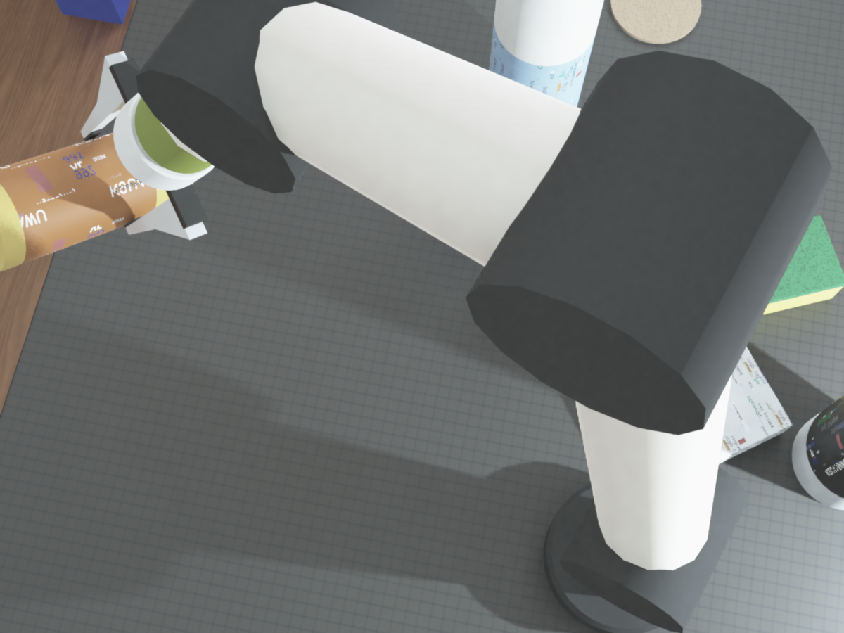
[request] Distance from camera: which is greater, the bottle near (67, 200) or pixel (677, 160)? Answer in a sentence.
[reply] When the bottle near (67, 200) and pixel (677, 160) are compared by camera distance, the farther is the bottle near (67, 200).
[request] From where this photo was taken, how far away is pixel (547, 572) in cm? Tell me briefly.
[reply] Pixel (547, 572) sits 94.6 centimetres from the camera.
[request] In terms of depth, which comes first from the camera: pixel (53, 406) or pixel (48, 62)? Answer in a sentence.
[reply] From the camera's viewpoint, the closer of pixel (53, 406) and pixel (48, 62) is pixel (53, 406).
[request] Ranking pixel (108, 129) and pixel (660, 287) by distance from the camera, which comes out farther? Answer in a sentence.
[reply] Of the two, pixel (108, 129) and pixel (660, 287), the farther is pixel (108, 129).
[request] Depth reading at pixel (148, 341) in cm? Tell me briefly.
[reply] Along the camera's viewing axis, pixel (148, 341) is 103.4 centimetres out.
